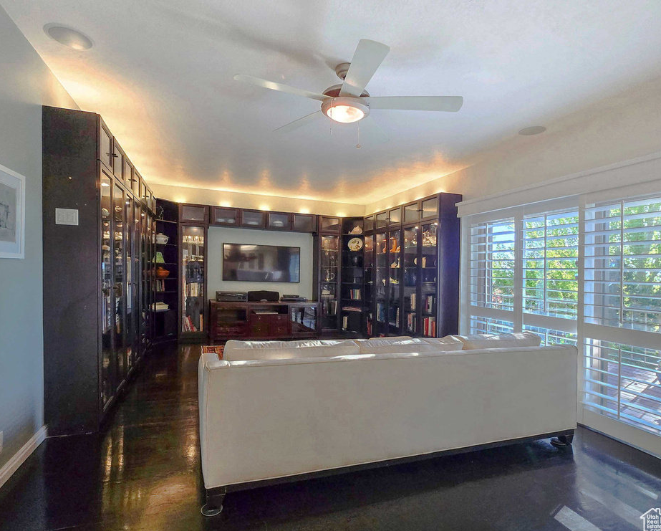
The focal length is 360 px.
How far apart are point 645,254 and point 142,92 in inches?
154

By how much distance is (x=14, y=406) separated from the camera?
213 centimetres

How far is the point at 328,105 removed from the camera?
2383 mm

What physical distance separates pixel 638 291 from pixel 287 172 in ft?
13.2

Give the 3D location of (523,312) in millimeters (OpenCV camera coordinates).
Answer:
(1980, 475, 3698)

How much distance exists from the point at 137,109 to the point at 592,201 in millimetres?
3924

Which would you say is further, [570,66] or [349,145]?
[349,145]

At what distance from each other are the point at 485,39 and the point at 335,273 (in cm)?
514

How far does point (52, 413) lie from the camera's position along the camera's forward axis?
8.36ft

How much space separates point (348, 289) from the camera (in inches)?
276

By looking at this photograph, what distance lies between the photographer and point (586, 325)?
3023 mm

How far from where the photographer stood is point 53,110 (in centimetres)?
252

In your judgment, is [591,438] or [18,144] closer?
[18,144]

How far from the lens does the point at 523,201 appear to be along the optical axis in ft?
11.9

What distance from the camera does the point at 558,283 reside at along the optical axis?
3326 mm

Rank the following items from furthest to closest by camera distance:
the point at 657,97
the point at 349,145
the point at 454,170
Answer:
the point at 454,170 → the point at 349,145 → the point at 657,97

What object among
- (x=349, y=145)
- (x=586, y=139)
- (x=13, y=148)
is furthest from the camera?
(x=349, y=145)

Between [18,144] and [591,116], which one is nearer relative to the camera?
[18,144]

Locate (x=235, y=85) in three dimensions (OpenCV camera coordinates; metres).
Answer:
(-0.71, -1.34, 2.68)

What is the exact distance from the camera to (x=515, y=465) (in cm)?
228

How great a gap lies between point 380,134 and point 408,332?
115 inches

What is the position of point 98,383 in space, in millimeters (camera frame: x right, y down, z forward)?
(-1710, 870, 2652)

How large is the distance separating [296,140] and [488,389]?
292 cm
